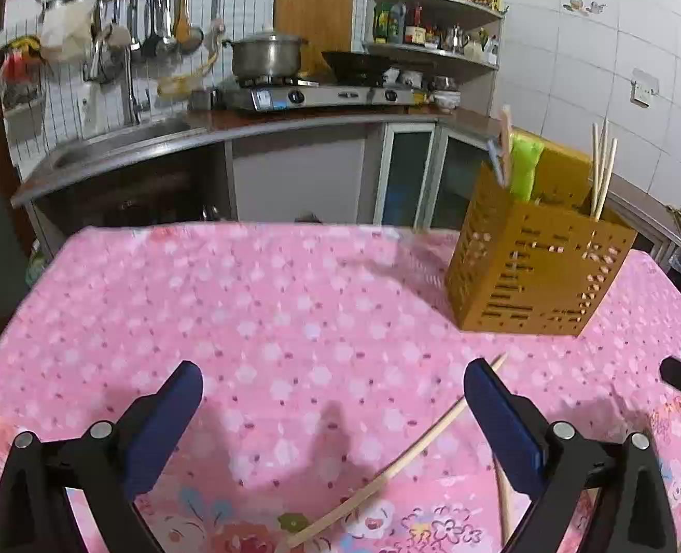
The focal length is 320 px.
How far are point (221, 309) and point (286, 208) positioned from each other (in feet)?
2.91

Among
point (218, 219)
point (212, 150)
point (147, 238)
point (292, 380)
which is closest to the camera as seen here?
point (292, 380)

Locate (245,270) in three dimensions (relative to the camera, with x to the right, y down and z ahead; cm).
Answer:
(-9.3, -0.6, 30.5)

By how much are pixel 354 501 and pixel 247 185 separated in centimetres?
94.1

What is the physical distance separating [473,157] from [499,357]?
1165 millimetres

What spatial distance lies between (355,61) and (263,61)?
403 mm

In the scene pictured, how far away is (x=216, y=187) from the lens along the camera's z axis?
0.90 m

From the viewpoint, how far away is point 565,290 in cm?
23.5

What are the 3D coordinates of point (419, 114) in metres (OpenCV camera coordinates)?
(0.324, -0.657, 1.157)

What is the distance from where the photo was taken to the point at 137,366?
0.20 metres

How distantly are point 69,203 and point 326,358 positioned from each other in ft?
2.81

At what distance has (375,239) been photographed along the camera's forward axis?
14.30 inches

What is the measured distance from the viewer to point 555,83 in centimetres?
112.9

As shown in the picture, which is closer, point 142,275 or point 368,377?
point 368,377

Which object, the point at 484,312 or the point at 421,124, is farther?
the point at 421,124

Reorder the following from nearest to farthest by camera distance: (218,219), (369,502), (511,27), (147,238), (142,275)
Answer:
1. (369,502)
2. (142,275)
3. (147,238)
4. (218,219)
5. (511,27)

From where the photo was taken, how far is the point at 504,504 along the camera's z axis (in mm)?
146

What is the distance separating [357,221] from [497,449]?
1.33 metres

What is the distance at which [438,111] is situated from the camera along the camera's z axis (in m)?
1.31

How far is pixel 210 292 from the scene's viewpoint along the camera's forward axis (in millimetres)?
276

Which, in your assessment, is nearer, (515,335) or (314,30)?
(515,335)

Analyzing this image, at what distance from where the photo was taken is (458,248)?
0.30 metres

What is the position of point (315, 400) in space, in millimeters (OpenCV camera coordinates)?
(-17, 84, 205)
